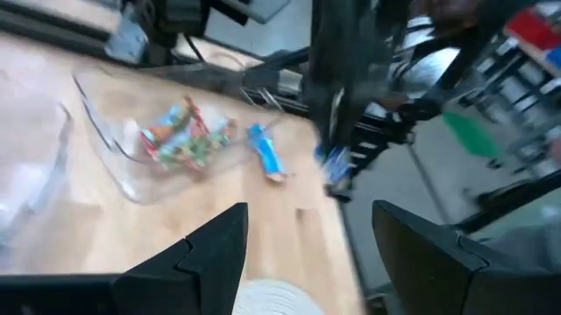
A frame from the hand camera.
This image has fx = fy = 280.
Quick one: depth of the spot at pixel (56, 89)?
Roughly 0.426 m.
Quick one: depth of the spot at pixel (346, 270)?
Roughly 0.454 m.
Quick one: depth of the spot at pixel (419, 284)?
Roughly 0.077 m.
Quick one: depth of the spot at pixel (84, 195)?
Roughly 0.352 m.
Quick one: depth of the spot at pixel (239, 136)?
Roughly 0.530 m.
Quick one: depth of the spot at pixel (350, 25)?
Roughly 0.213 m.
